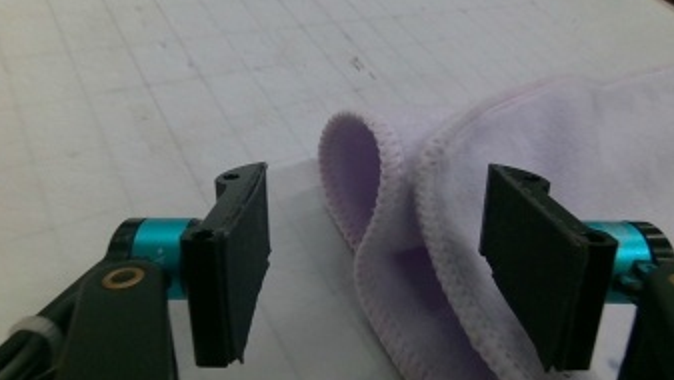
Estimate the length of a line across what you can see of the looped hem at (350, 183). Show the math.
Physical span ≈ 3.9 cm
Edges: (350, 115), (350, 247)
Span in the image = 247 - 115 = 132 px
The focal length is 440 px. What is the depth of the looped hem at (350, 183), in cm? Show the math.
Depth = focal length × physical span / span in the image = 440 × 3.9 / 132 = 13.0 cm
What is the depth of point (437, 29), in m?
0.24
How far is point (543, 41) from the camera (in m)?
0.28
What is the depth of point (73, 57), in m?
0.15
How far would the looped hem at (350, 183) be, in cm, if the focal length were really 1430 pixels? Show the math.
Depth = focal length × physical span / span in the image = 1430 × 3.9 / 132 = 42.2 cm
